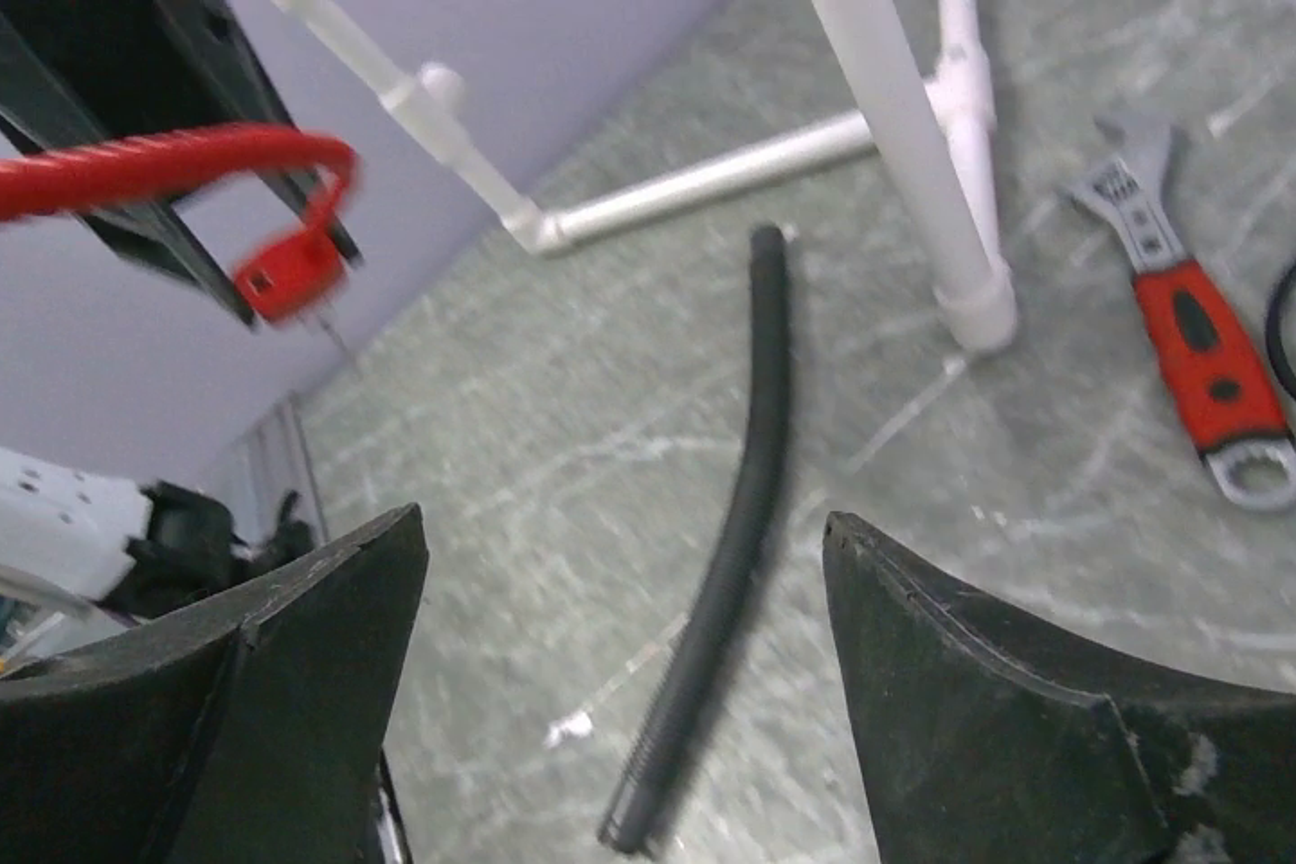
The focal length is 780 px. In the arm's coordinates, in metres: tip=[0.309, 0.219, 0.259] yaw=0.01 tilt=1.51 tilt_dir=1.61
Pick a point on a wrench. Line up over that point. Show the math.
Wrench: pixel (1217, 378)
Where the gripper would land: (941, 786)
Offset right in the image ≈ 0.156 m
Offset up in the image ≈ 0.148 m
Image right, in the arm's axes = (cos(yaw), sin(yaw)) = (cos(0.01), sin(0.01)) = (1.000, 0.010)
Image up, in the arm's axes = (-sin(yaw), cos(yaw)) = (-0.010, 1.000)
Move = offset right · image right + offset up · image up = 0.156 · (1.000, 0.010) + 0.148 · (-0.010, 1.000) = (0.155, 0.150) m
Goal = tip + move = (0.309, 0.219) + (0.155, 0.150) = (0.464, 0.369) m
Length of the move = √(0.155² + 0.150²) = 0.216 m
Lined up to begin with (within 0.02 m)? 0.216 ≥ 0.02, so no
